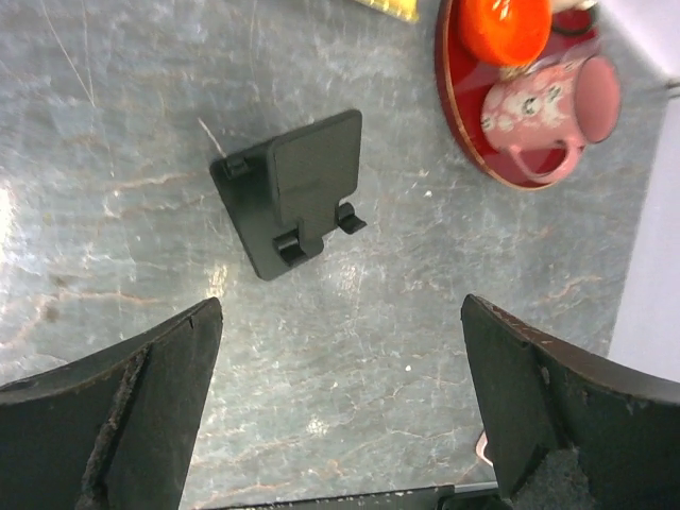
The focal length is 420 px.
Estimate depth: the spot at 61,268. ~30.0 centimetres
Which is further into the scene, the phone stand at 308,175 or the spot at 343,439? the spot at 343,439
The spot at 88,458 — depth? ~7.3 centimetres
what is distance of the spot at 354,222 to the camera ~31.7 centimetres
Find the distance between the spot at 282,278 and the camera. ~39.2 centimetres
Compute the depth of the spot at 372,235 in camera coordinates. ~43.9 centimetres
